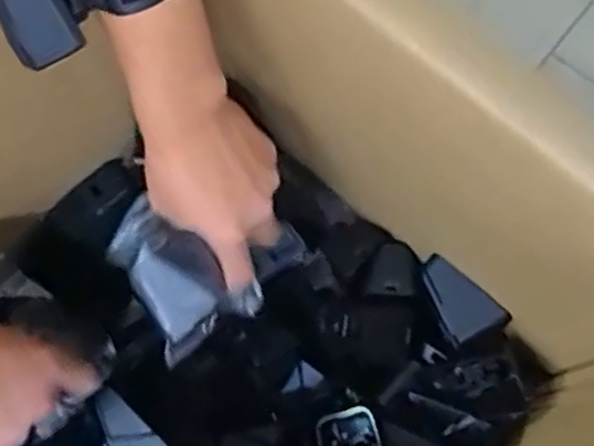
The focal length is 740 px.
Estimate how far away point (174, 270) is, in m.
0.491
